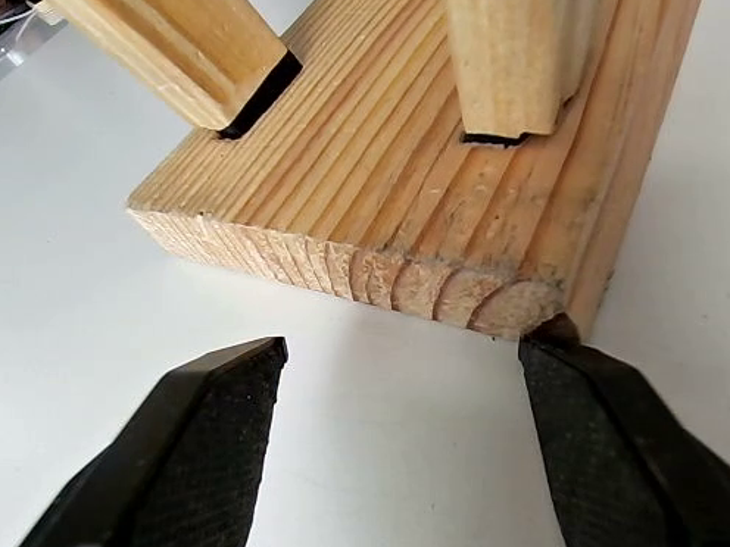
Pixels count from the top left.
Seen from the camera, the surface at (611, 178) lies at a depth of 9.4 cm.
The camera sees the surface at (524, 137) at a depth of 10.5 cm.
From where the picture was taken, the surface at (184, 177) is about 17.1 cm away.
The camera is separated from the surface at (618, 406) by 6.0 cm.
Of the surface at (358, 6) and the surface at (378, 521), the one in front from the camera's view is the surface at (378, 521).
As far as I can tell, the surface at (230, 68) is 16.4 cm from the camera.
Going straight from the surface at (230, 68) to the surface at (611, 178) covers 13.0 cm.
